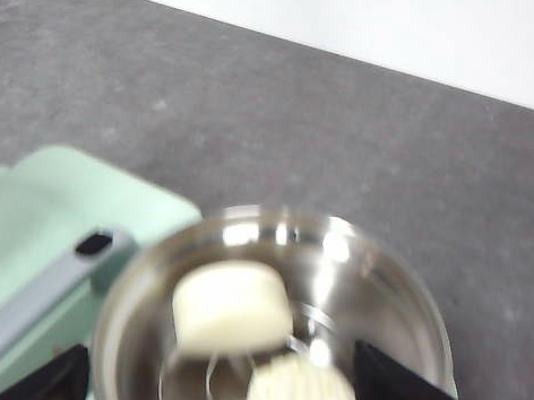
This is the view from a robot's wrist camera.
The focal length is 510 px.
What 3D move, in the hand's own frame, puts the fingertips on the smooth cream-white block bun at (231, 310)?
Right 0.5 centimetres, then down 5.2 centimetres, then forward 11.7 centimetres.

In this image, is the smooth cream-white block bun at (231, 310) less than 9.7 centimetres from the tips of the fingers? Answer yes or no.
No.

